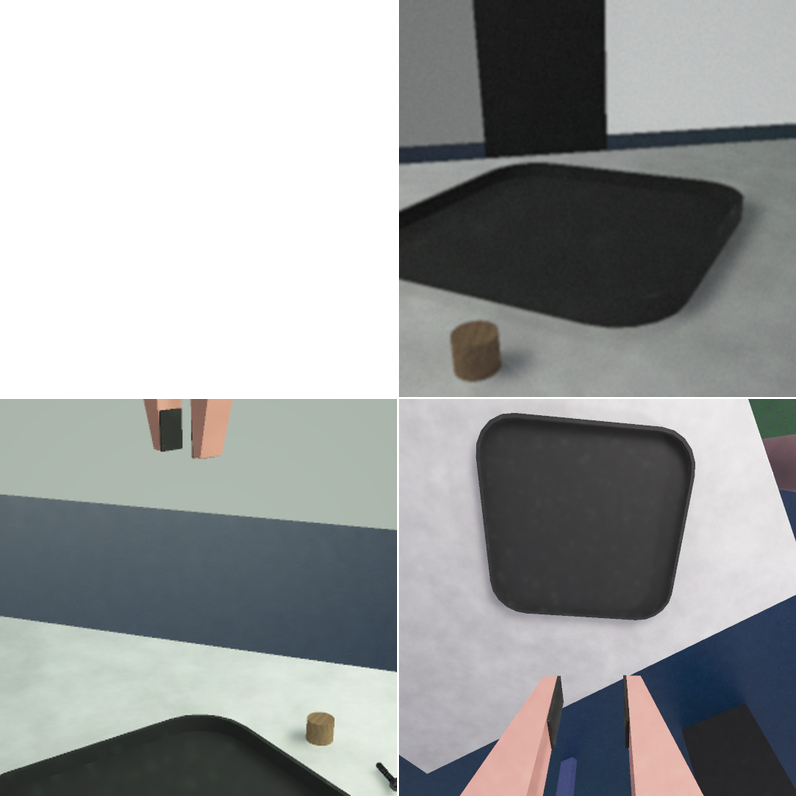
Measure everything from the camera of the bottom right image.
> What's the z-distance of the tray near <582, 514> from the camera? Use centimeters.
40.3 cm.
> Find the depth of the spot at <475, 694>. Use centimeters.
56.4 cm.
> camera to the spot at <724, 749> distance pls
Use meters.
1.663 m.
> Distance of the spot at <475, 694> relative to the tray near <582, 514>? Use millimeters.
415 mm.
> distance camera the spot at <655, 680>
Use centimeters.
175.2 cm.
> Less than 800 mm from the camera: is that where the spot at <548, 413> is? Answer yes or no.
Yes.
